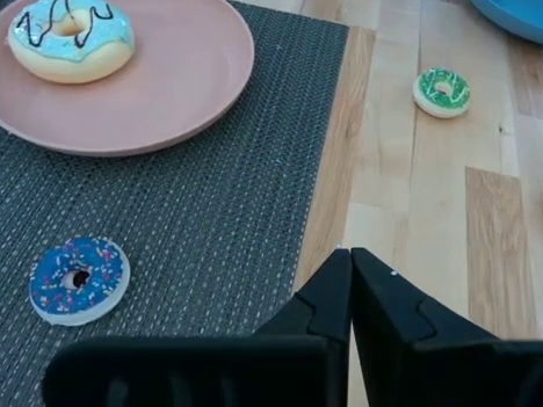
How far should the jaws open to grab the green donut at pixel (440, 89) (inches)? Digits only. 1.9
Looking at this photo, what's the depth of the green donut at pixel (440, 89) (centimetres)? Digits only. 31.7
